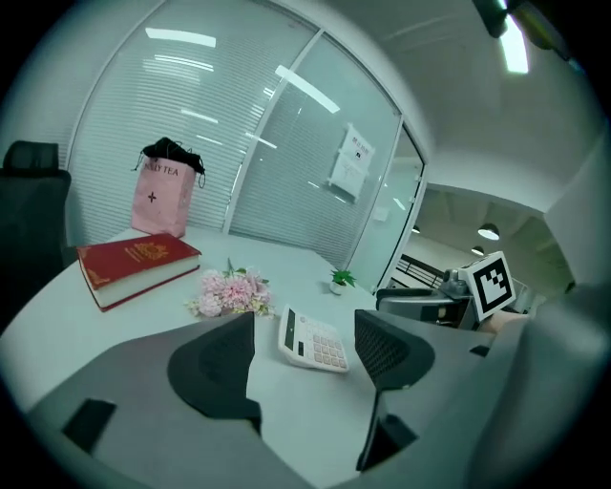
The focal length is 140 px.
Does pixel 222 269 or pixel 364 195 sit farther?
pixel 364 195

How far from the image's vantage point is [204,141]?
53.4 cm

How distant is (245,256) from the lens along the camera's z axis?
567 mm

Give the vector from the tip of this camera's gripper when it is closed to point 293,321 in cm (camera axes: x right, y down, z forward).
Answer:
(-3.3, 10.3, 16.0)

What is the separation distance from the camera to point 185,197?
43.4cm

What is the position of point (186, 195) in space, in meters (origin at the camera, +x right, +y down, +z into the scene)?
(-0.448, -0.184, 0.436)

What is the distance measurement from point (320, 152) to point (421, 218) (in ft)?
15.719

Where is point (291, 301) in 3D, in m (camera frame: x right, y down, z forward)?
(-0.041, 0.162, 0.391)

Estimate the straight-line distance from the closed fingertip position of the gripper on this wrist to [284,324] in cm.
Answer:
16.6

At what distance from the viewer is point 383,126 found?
3.372 ft

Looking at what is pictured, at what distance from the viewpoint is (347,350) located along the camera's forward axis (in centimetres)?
27.0

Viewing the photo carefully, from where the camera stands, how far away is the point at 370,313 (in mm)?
73

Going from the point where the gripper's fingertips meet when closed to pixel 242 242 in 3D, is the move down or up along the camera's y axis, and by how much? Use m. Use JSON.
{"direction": "up", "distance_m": 0.064}

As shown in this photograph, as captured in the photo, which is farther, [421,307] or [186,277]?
[186,277]

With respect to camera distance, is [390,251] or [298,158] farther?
[390,251]

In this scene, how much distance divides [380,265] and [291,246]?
153.7 cm

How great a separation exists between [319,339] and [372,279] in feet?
6.443

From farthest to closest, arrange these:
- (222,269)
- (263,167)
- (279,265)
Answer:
1. (263,167)
2. (279,265)
3. (222,269)

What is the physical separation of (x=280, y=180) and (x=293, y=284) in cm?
62.2

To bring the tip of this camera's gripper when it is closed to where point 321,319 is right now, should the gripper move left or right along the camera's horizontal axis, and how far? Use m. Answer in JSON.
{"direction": "right", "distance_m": 0.032}

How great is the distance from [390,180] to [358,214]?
0.696 metres

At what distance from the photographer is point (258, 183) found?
29.89 inches

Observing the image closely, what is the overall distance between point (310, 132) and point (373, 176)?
0.710 meters

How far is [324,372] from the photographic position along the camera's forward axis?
20.7 centimetres

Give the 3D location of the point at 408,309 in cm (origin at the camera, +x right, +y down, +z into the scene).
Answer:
(13.2, 8.5, 15.5)

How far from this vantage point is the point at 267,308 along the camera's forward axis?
0.299 meters

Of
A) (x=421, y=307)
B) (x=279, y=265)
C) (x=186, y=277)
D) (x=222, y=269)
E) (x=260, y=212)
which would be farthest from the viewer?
(x=260, y=212)
